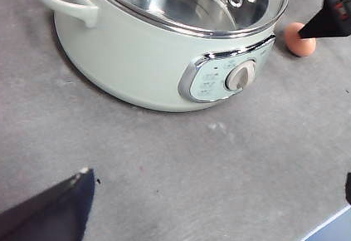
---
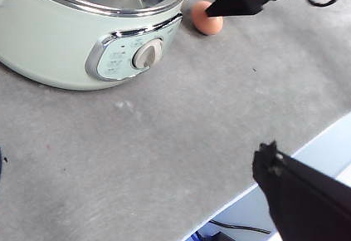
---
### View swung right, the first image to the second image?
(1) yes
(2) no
(1)

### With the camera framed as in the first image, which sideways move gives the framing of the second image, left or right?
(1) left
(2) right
(2)

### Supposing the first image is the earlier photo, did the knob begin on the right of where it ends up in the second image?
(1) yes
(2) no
(1)

